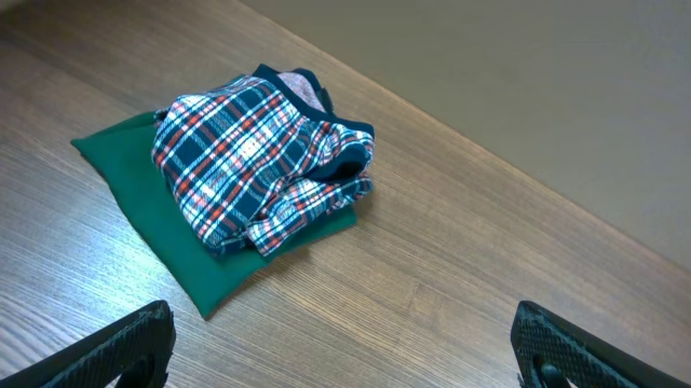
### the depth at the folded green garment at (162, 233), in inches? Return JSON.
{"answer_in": 14.1}

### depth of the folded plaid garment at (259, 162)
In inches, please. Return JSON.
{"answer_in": 13.6}

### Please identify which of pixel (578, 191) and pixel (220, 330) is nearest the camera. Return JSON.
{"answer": "pixel (220, 330)"}

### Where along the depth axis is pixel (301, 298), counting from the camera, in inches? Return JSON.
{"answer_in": 15.6}

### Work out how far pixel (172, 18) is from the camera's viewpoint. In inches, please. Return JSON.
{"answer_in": 20.5}

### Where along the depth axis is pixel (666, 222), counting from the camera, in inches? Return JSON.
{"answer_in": 22.1}

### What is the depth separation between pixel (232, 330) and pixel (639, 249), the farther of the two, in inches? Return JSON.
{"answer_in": 9.7}

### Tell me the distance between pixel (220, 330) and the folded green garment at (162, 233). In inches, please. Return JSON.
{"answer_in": 4.6}

